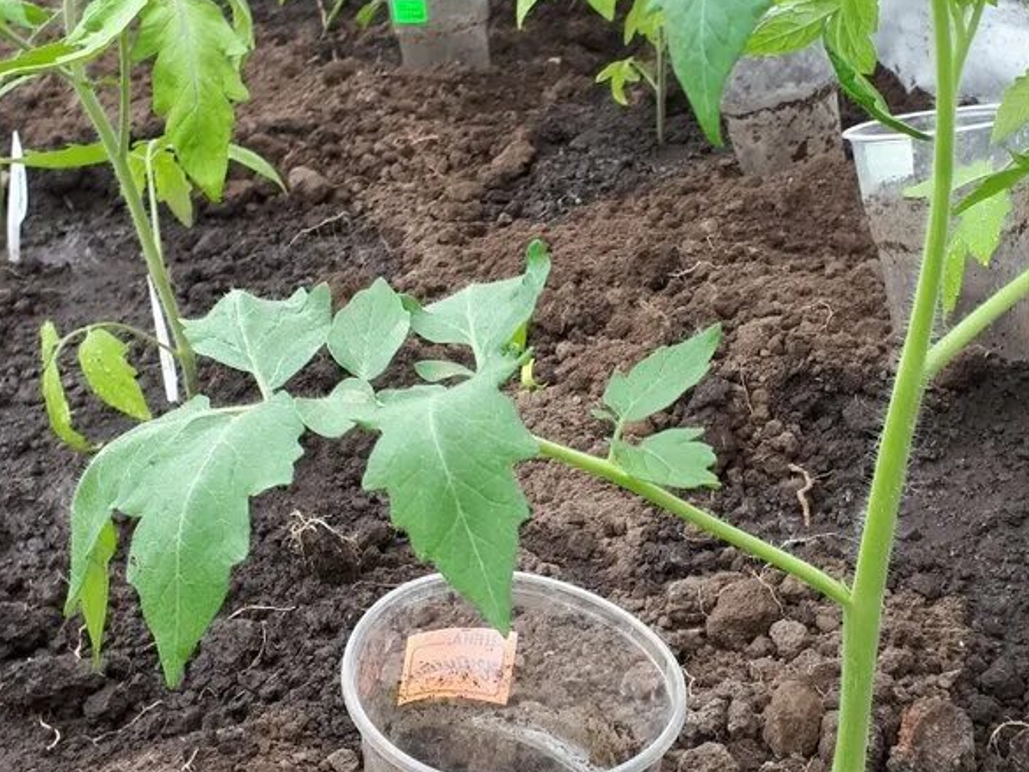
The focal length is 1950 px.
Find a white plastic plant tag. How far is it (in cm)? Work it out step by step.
Location: (14, 199)
Edge pixels: (14, 262), (16, 132)
Apparent span = √((16 - 14)² + (262 - 132)²) = 130 px
True span ≈ 8.3 cm
Distance = focal length · true span / apparent span = 1950 · 8.3 / 130 = 124.5 cm
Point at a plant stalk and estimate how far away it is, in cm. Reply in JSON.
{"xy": [880, 512], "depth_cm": 49.2}
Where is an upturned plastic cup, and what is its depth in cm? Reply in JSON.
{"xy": [512, 771], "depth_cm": 64.7}
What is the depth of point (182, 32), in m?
0.76
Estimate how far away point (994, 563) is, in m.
0.80
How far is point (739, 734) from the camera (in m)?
0.71
